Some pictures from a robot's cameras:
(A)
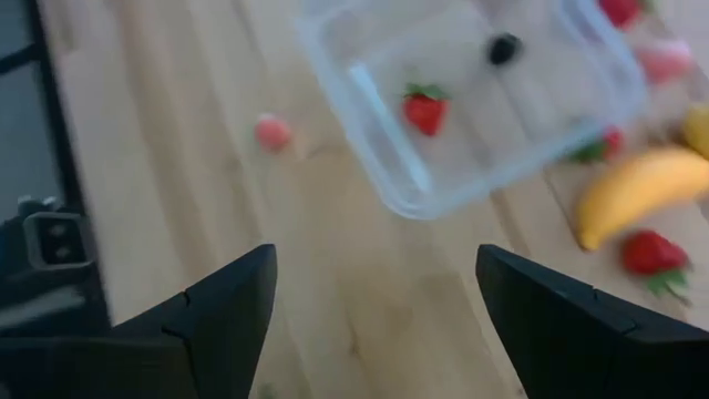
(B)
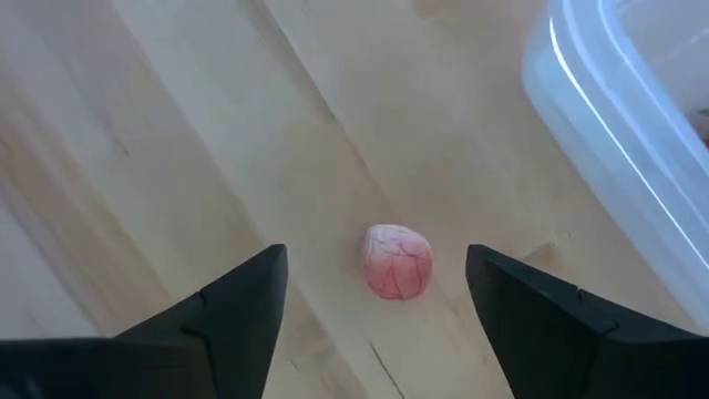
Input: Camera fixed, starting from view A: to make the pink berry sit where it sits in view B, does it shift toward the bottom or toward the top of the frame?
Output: toward the bottom
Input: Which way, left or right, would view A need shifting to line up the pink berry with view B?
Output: right
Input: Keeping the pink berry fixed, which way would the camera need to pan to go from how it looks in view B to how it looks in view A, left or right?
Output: right
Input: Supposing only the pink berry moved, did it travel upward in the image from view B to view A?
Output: yes
